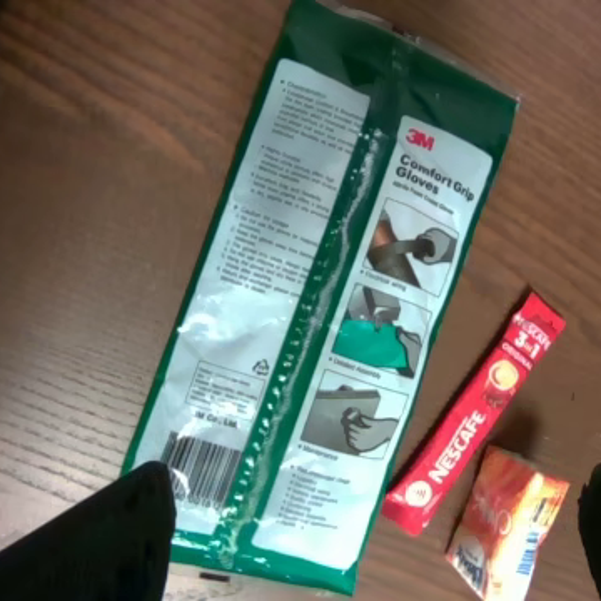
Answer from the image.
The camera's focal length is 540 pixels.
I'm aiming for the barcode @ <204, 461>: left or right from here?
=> left
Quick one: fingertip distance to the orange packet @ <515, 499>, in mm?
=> 216 millimeters
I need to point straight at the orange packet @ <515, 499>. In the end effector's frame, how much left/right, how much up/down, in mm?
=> right: 75 millimeters / down: 147 millimeters
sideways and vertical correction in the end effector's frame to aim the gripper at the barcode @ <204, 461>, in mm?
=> left: 83 millimeters / down: 118 millimeters
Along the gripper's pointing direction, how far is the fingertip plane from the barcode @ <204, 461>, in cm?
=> 13.5 centimeters
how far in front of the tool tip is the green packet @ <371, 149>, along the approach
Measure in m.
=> 0.219 meters
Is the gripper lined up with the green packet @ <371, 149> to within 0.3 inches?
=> no
